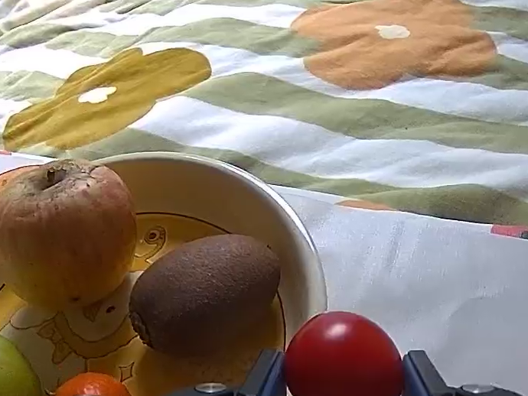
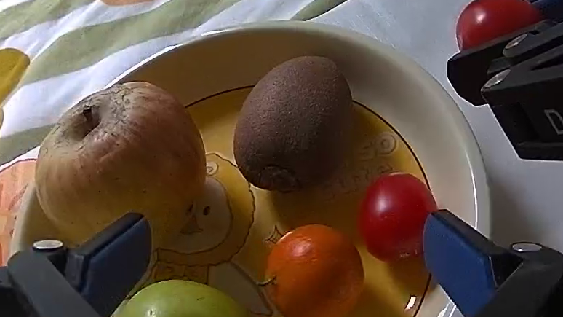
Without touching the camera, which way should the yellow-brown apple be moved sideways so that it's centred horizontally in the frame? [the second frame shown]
right

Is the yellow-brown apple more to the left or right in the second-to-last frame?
left

